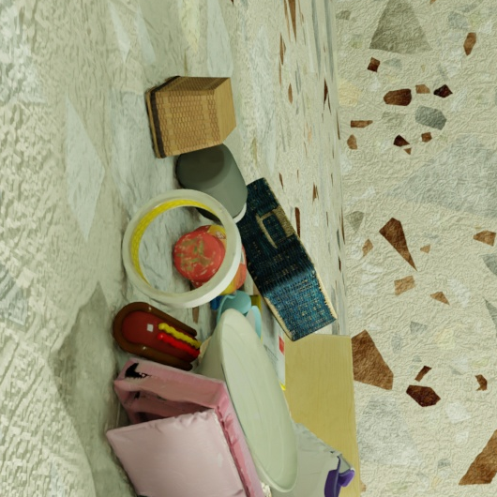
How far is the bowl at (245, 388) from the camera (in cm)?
80.0
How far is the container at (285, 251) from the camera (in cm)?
107.6
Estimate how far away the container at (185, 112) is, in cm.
82.2
